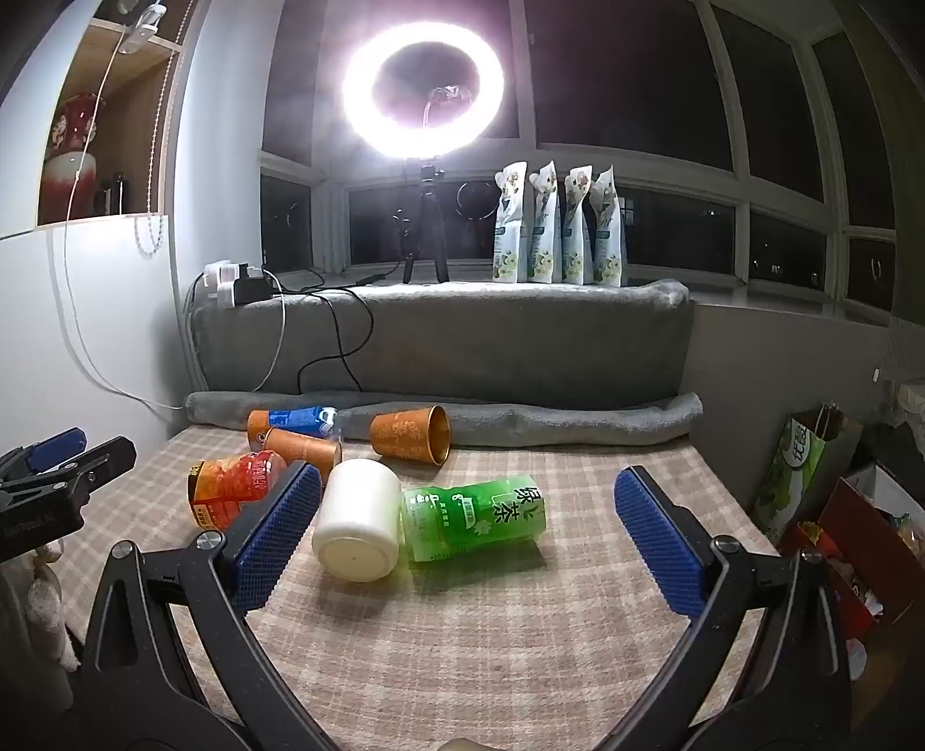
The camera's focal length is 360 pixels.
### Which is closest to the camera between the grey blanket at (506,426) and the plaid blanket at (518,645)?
the plaid blanket

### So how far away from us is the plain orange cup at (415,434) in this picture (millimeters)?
403 millimetres

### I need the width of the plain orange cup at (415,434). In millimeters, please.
59 millimetres

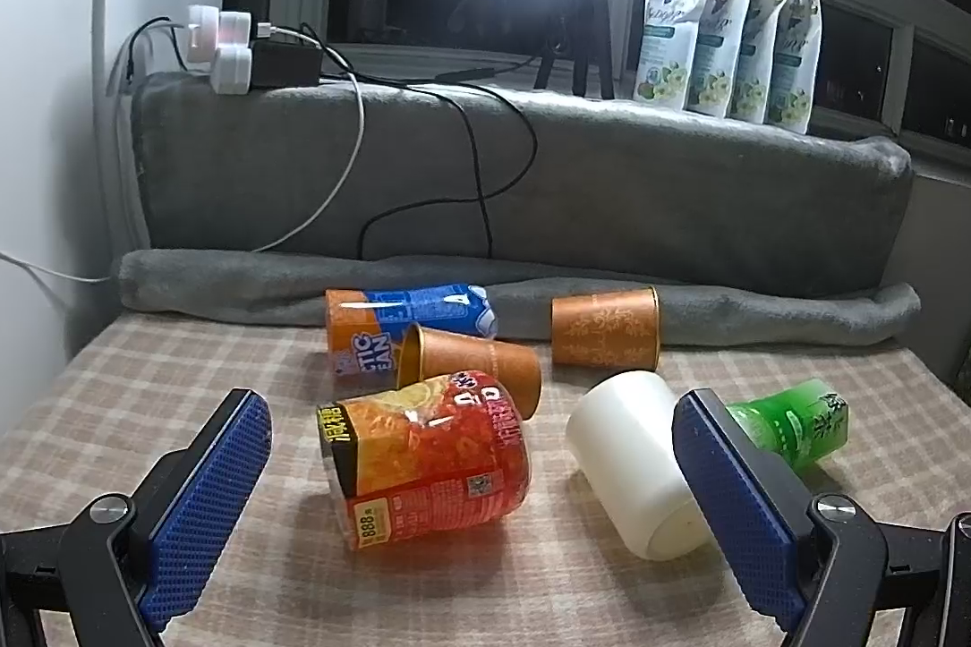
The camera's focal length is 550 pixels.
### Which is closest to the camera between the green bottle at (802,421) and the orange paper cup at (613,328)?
the green bottle

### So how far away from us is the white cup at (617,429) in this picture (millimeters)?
283 millimetres

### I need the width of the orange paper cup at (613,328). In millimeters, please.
60 millimetres

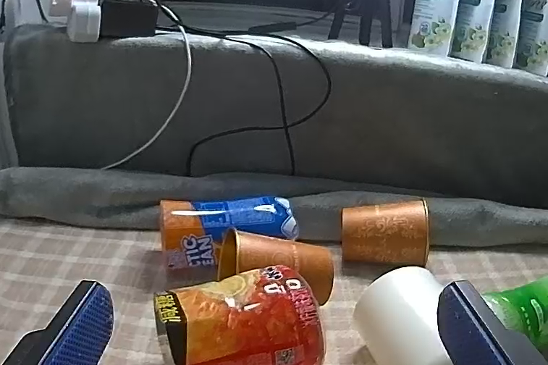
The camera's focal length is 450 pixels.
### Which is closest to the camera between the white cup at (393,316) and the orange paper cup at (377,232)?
the white cup

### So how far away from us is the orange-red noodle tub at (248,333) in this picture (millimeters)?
247 millimetres

